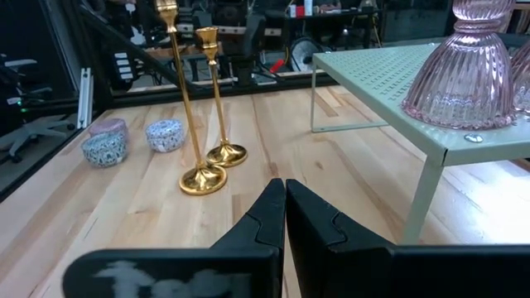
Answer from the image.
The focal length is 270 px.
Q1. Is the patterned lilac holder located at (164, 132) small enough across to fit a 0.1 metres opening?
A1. Yes

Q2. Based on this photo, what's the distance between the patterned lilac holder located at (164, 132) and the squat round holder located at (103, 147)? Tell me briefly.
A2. About 0.092 metres apart.

